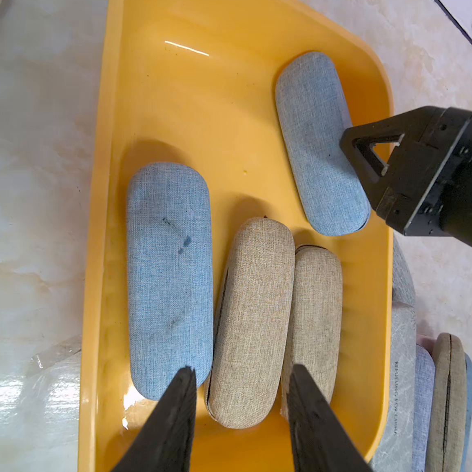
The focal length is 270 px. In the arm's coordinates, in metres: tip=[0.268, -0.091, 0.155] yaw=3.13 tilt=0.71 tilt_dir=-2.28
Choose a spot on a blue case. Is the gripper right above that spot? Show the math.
Blue case: at (168, 204)
Spot straight below the gripper: (164, 318)
Gap right in the image ≈ 0.002 m
Gap up in the image ≈ 0.072 m
Image right, in the arm's axes = (cos(yaw), sin(yaw)) = (cos(3.13), sin(3.13)) = (-1.000, 0.012)
Image up, in the arm's axes = (-sin(yaw), cos(yaw)) = (-0.012, -1.000)
Move = gap right × image right + gap up × image up = 0.002 × (-1.000, 0.012) + 0.072 × (-0.012, -1.000) = (-0.003, -0.072) m
Goal = tip + move = (0.268, -0.091) + (-0.003, -0.072) = (0.265, -0.163) m
Length of the move = √((-0.003)² + (-0.072)²) = 0.072 m
Lined up (within 0.02 m)? 0.072 ≥ 0.02, so no
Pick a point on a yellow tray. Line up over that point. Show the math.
Yellow tray: at (198, 52)
Spot straight below the gripper: (164, 318)
Gap right in the image ≈ 0.035 m
Gap up in the image ≈ 0.200 m
Image right, in the arm's axes = (cos(yaw), sin(yaw)) = (cos(3.13), sin(3.13)) = (-1.000, 0.012)
Image up, in the arm's axes = (-sin(yaw), cos(yaw)) = (-0.012, -1.000)
Move = gap right × image right + gap up × image up = 0.035 × (-1.000, 0.012) + 0.200 × (-0.012, -1.000) = (-0.037, -0.200) m
Goal = tip + move = (0.268, -0.091) + (-0.037, -0.200) = (0.231, -0.291) m
Length of the move = √((-0.037)² + (-0.200)²) = 0.203 m
Lined up before moving (within 0.02 m)? 0.203 ≥ 0.02, so no
